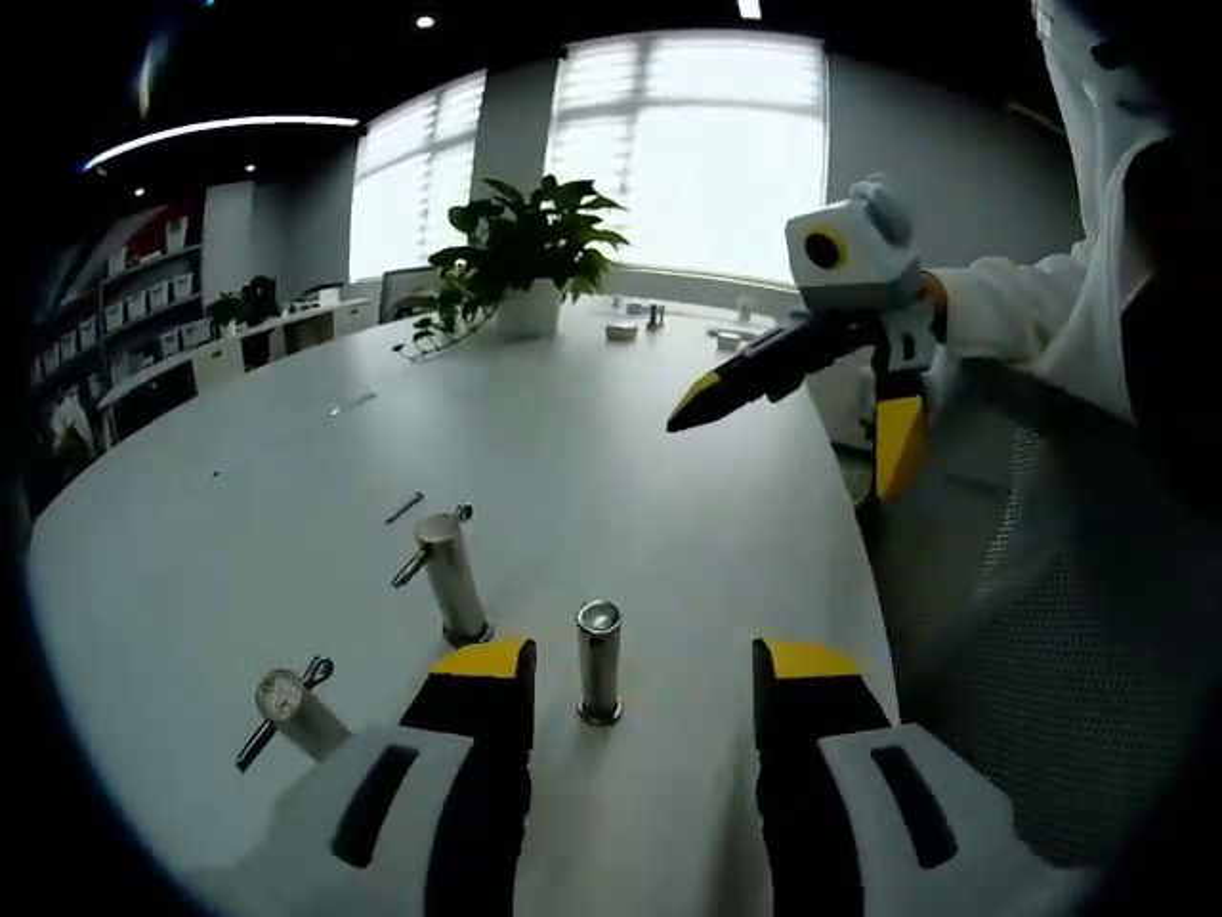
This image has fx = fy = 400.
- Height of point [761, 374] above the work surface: 4 inches.
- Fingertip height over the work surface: 2 inches.
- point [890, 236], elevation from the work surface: 8 inches.
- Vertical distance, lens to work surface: 6 inches.
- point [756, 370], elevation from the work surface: 4 inches.
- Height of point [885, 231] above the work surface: 8 inches.
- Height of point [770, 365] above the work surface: 4 inches.
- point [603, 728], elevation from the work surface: 0 inches.
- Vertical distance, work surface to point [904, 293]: 7 inches.
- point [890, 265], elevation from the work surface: 7 inches.
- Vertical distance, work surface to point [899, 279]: 7 inches.
